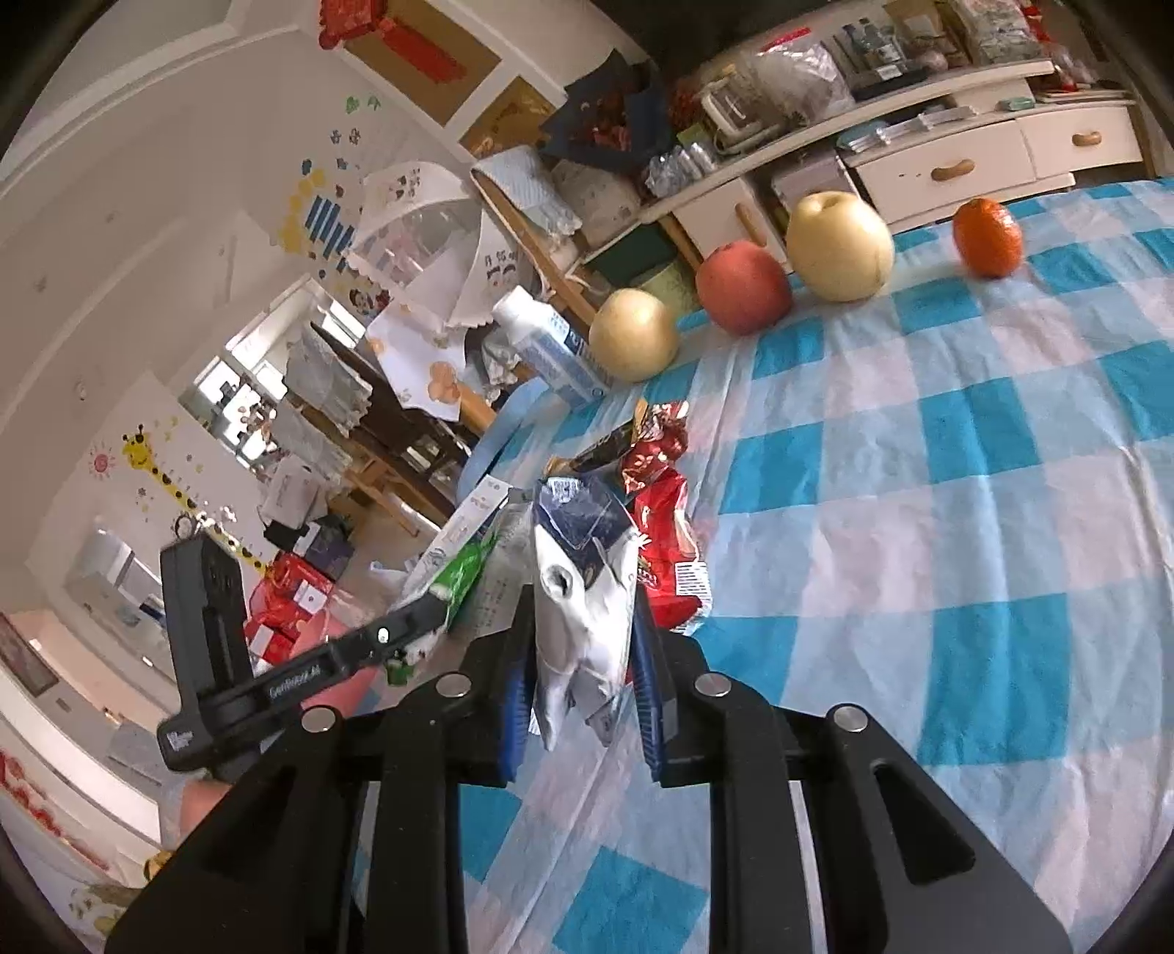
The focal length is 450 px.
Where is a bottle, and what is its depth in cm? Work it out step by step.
Location: (536, 329)
Endpoints: (532, 367), (571, 328)
Apparent size = sqrt((571 - 532)**2 + (367 - 328)**2) = 55 px
Physical size ~ 5.3 cm
Distance from the camera = focal length * physical size / apparent size = 450 * 5.3 / 55 = 43.4 cm
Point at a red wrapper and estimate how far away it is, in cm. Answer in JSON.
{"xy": [670, 568], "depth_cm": 21.1}
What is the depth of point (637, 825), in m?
0.144
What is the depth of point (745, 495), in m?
0.229
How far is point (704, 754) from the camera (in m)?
0.064
